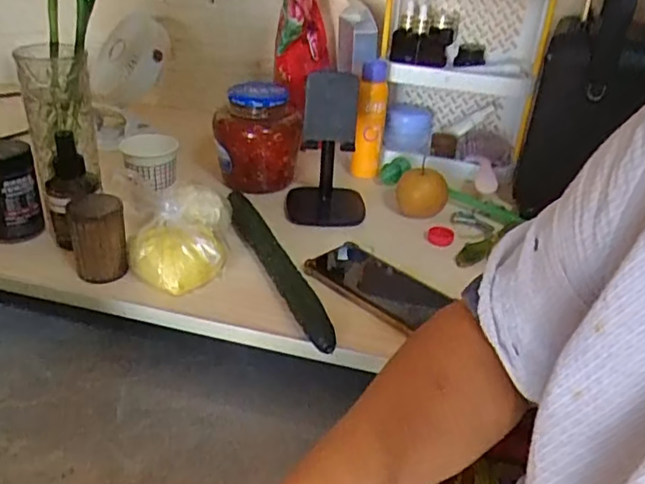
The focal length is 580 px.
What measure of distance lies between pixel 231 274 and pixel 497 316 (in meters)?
0.367

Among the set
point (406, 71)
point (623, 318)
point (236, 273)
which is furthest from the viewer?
point (406, 71)

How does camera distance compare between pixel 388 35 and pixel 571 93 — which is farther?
pixel 388 35

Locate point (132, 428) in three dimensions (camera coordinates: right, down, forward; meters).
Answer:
(-0.177, 0.174, 0.545)

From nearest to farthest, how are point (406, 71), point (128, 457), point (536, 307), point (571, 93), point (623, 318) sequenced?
point (623, 318) < point (536, 307) < point (128, 457) < point (571, 93) < point (406, 71)

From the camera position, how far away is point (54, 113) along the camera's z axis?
66.9cm

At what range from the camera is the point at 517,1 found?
92.6cm

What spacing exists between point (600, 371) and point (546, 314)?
0.079m

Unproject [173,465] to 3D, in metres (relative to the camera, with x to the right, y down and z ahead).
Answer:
(-0.130, 0.194, 0.508)

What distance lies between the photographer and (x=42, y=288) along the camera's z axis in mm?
619

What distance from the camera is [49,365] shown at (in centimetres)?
59.8

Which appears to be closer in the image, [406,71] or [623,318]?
[623,318]

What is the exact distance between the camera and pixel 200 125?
3.836 feet

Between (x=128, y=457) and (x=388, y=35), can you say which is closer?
(x=128, y=457)

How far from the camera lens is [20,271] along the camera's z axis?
0.639 metres

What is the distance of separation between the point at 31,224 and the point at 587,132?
698mm

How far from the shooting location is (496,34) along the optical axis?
0.945 meters

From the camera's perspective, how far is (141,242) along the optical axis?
611mm

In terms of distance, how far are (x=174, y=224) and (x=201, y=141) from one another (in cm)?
58.4

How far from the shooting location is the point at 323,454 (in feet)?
0.940

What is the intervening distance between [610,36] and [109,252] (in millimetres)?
631

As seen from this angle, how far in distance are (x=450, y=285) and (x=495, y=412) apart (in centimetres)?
30.2

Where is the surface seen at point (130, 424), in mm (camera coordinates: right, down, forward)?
(-180, 172, 549)
